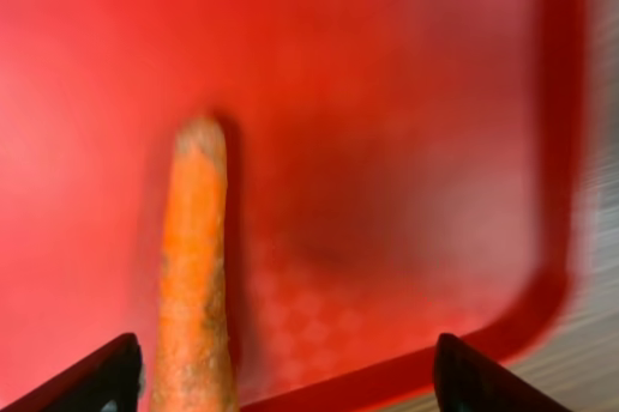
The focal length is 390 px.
Is the red tray @ (401, 103) less than 2 inches from the gripper's fingertips? (Y/N)
=> N
